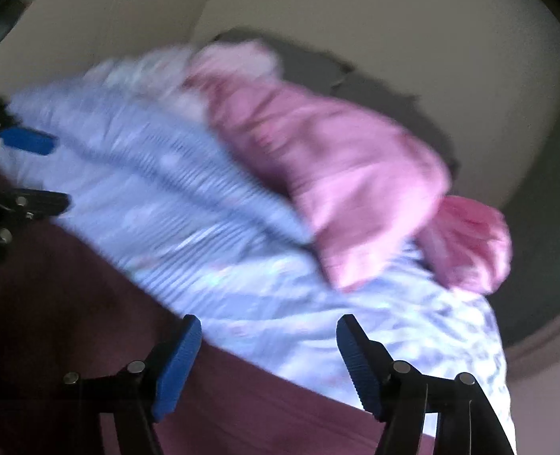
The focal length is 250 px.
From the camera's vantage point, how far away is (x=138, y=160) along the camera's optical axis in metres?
0.28

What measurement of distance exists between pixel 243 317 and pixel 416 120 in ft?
5.43

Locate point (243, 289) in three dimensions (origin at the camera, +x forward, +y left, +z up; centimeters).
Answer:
(22.0, 3.4, -5.7)

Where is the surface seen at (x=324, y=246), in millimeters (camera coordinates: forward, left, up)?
(287, -53, -22)

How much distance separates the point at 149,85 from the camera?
0.51m

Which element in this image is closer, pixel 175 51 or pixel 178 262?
pixel 178 262

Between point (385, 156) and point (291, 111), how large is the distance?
163mm

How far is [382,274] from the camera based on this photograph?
32.0cm

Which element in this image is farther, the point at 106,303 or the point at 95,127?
the point at 95,127

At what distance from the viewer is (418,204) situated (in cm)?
35.8

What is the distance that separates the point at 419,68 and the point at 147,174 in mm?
1846

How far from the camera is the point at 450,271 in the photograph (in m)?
0.41

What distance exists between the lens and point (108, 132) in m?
0.29

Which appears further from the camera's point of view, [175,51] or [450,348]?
[175,51]

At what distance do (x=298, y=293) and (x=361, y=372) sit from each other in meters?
0.17

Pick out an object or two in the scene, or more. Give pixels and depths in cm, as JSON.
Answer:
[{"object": "pink pillow", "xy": [329, 175], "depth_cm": 30.9}]

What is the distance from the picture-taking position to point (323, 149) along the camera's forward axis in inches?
12.62

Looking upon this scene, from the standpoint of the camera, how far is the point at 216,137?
382mm
